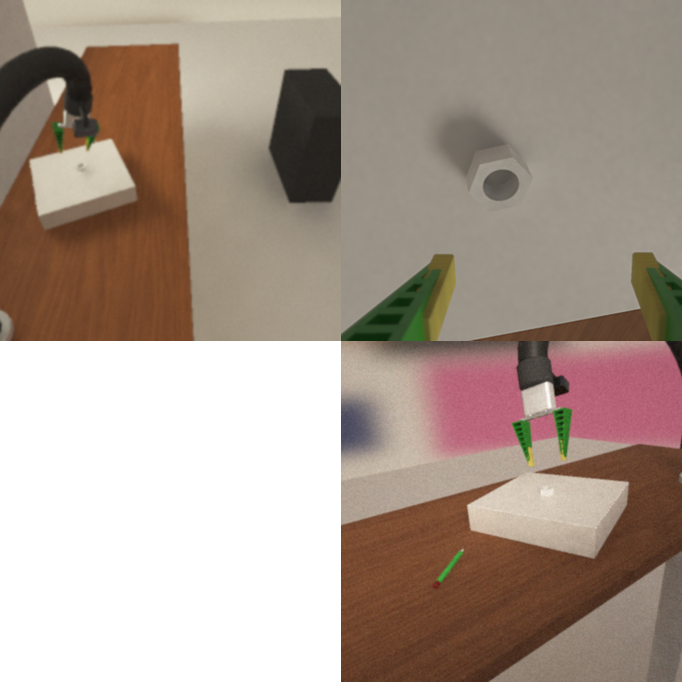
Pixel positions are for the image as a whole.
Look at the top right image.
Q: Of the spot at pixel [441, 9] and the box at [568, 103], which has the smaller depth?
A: spot at pixel [441, 9]
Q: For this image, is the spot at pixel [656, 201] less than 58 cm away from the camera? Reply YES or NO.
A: YES
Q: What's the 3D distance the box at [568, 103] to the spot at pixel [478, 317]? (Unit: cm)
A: 13.4
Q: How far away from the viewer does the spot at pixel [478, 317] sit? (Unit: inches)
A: 10.3
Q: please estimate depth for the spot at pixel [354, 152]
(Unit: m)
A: 0.201
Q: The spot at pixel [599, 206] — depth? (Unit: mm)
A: 240
